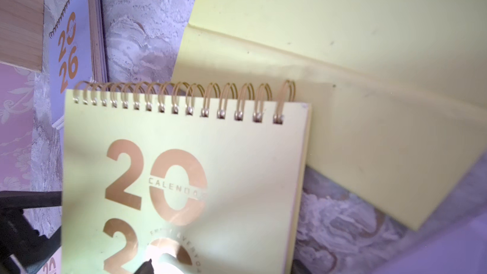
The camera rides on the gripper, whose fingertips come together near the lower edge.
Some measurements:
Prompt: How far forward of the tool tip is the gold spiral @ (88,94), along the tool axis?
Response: 6.6 centimetres

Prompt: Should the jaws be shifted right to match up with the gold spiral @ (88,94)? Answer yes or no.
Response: No

